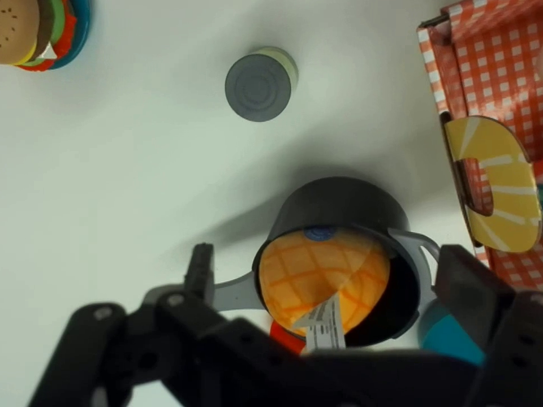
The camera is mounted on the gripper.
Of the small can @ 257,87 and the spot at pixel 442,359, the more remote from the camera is the small can @ 257,87.
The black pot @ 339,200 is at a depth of 30 cm.
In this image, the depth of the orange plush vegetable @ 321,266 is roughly 26 cm.
